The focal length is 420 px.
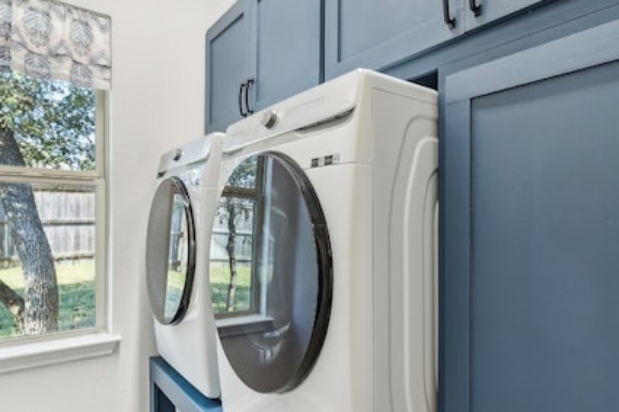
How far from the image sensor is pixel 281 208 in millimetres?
1071

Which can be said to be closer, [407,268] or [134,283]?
[407,268]

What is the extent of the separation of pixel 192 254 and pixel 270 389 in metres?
0.78

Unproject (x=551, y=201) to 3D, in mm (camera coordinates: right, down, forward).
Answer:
(493, -8, 804)

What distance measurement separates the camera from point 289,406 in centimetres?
107

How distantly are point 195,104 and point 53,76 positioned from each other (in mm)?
695

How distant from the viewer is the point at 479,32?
3.18 feet

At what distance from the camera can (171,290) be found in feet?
6.12

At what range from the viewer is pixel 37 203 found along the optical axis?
226cm

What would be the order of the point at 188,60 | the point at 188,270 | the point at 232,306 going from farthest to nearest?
the point at 188,60 → the point at 188,270 → the point at 232,306

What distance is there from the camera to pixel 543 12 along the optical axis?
33.1 inches

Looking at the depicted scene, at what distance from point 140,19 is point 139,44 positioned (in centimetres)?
14

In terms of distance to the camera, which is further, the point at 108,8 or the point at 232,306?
the point at 108,8

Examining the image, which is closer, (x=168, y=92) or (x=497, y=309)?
(x=497, y=309)

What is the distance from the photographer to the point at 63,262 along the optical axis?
2.32 meters

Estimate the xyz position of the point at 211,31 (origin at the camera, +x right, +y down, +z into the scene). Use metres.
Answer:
(-0.54, -0.99, 2.49)

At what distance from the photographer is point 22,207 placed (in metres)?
2.23

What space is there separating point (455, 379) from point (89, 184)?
212 cm

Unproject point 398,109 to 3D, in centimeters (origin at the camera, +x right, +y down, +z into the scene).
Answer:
(21, -23, 98)

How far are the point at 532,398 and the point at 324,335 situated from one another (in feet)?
1.53

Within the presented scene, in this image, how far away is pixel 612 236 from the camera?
71 centimetres

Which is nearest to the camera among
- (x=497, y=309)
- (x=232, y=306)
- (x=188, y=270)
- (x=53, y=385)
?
(x=497, y=309)

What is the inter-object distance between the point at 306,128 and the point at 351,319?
19.3 inches
